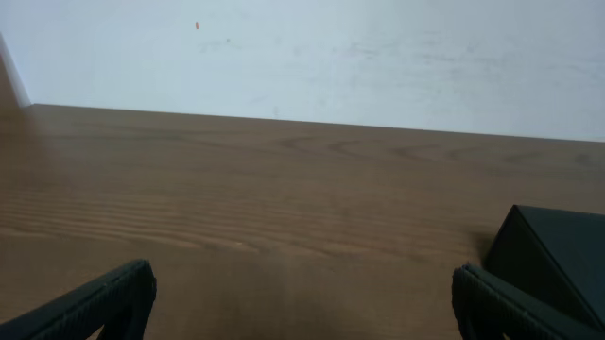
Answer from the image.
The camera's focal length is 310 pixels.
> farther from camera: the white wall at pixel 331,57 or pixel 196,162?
the white wall at pixel 331,57
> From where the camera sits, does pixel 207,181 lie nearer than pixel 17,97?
yes
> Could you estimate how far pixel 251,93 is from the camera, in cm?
approximately 57.5cm
